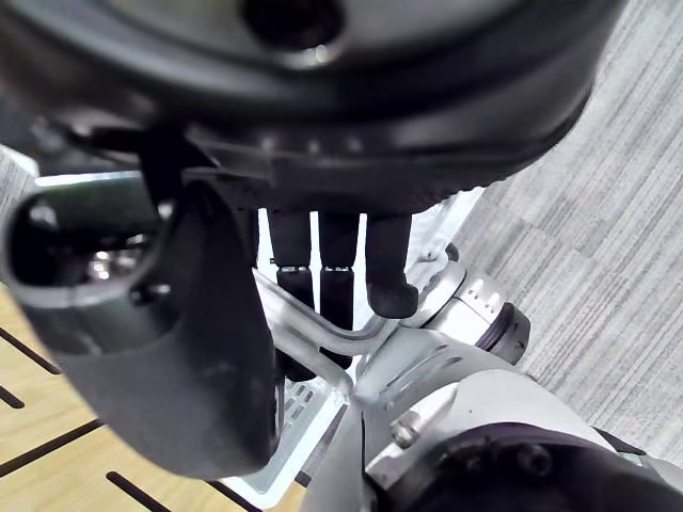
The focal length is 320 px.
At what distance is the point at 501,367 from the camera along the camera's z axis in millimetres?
122

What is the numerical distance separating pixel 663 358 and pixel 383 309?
2.270ft

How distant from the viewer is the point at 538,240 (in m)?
0.563

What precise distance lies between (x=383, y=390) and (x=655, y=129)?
0.659 metres

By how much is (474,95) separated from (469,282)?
0.755ft

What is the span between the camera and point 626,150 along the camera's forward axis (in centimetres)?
52.4

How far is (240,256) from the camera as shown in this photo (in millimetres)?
60

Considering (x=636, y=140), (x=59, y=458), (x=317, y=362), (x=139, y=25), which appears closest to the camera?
(x=139, y=25)

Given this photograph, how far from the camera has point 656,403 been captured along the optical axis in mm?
550

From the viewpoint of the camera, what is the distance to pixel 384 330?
0.402 ft

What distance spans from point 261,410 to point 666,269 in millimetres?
715

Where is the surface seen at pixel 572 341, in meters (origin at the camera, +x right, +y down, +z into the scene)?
(0.396, 0.144, 0.568)

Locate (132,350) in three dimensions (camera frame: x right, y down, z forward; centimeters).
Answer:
(-3.0, 1.3, 4.5)

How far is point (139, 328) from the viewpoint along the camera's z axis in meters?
0.044

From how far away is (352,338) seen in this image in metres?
0.117

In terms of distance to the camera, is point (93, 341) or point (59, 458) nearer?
point (93, 341)

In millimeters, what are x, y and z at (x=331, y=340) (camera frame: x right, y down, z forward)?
(-6, 28, 113)

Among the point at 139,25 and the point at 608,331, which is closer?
the point at 139,25

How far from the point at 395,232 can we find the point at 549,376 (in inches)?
24.60

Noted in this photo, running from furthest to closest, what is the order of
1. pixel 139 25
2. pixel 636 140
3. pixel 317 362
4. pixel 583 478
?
1. pixel 636 140
2. pixel 317 362
3. pixel 583 478
4. pixel 139 25

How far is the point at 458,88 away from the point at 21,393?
1.857ft

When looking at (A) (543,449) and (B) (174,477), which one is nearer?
(A) (543,449)

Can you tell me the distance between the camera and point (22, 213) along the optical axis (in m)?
0.047
